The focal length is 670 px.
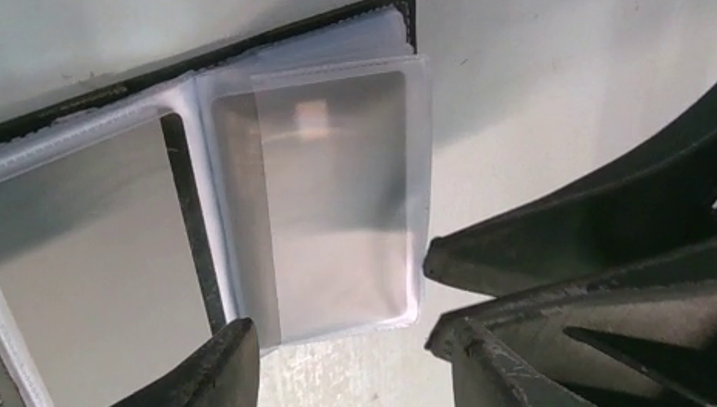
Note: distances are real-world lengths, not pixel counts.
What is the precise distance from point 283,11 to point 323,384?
0.483ft

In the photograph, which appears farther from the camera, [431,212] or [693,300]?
[431,212]

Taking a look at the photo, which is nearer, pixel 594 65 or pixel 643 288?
pixel 643 288

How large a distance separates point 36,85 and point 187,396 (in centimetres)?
8.8

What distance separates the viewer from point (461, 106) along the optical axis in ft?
0.87

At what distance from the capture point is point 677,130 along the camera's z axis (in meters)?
0.20

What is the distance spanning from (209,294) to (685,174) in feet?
0.48

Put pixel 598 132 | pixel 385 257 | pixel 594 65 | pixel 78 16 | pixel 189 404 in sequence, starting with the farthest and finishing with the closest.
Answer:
1. pixel 598 132
2. pixel 594 65
3. pixel 385 257
4. pixel 78 16
5. pixel 189 404

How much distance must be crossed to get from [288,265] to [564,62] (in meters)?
0.18

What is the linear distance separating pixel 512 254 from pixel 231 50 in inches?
4.12

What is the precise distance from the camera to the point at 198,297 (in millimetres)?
197

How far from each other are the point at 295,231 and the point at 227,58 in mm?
56

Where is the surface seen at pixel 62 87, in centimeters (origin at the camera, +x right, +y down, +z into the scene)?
(-6.7, -2.6, 15.2)

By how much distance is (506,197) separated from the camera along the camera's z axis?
31.6 centimetres

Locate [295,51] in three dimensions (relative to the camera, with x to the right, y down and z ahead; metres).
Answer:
(-0.018, -0.043, 0.194)

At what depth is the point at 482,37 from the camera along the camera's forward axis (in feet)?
0.85

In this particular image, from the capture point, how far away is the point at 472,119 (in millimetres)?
273

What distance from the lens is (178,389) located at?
9.9 centimetres

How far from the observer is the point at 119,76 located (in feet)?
0.53

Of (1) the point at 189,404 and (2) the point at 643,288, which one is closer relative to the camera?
(1) the point at 189,404

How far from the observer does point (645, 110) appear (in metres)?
0.40

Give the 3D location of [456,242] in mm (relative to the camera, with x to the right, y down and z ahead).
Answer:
(31, 12, 209)

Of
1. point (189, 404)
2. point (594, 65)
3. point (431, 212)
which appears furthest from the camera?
point (594, 65)
